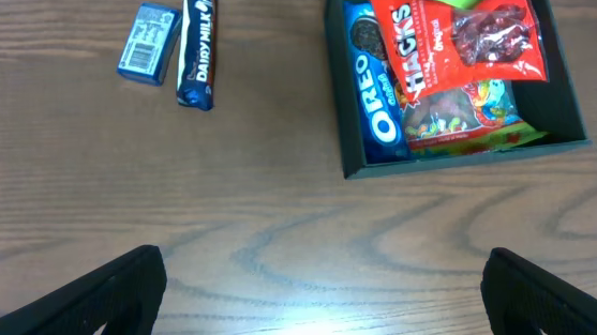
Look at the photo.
finger alignment to the small blue box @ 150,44: 16.6 centimeters left / 1.1 centimeters up
gap fingertips the small blue packet @ 197,42: 30.1 centimeters
